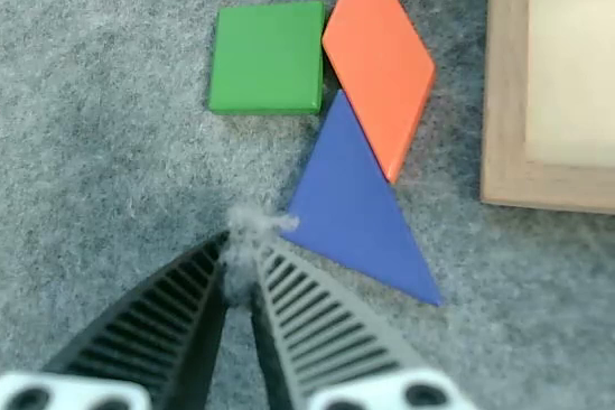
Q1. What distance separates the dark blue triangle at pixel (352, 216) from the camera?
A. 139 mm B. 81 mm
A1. A. 139 mm

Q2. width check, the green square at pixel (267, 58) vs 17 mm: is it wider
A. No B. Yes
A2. B. Yes

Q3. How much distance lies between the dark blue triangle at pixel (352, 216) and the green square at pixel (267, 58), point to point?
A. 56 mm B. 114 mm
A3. A. 56 mm

